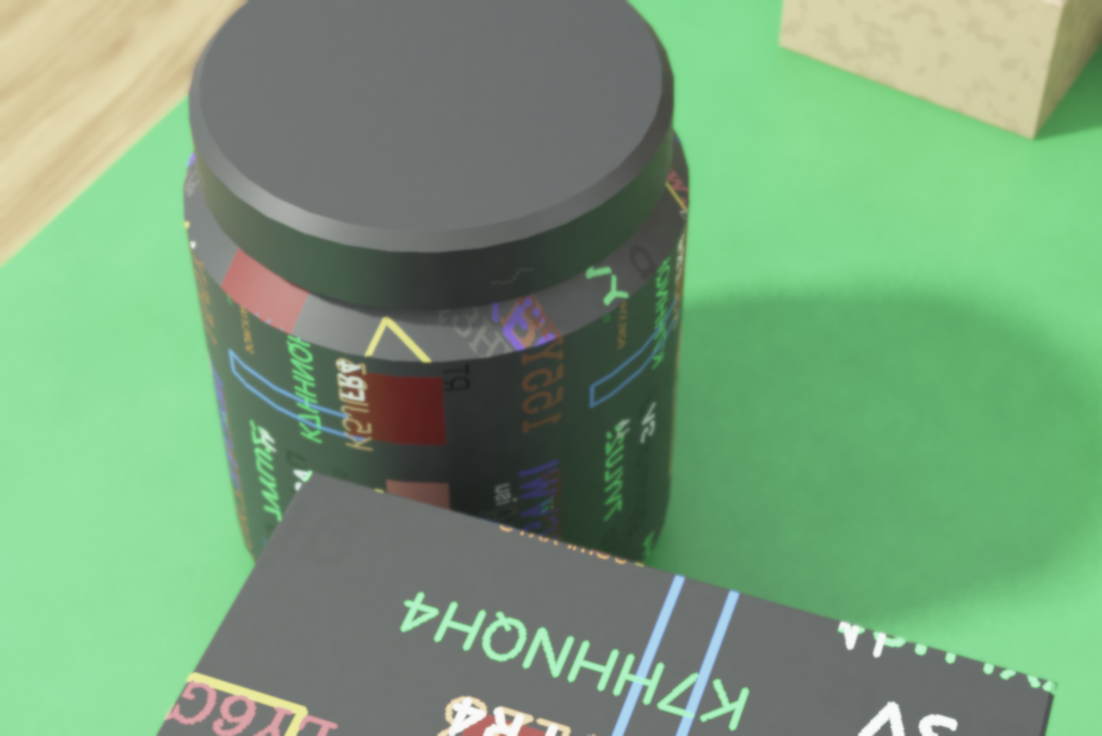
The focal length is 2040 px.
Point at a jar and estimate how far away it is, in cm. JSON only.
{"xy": [443, 258], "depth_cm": 27.3}
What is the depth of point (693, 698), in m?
0.258
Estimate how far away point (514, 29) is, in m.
0.302
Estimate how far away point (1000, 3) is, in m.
0.415
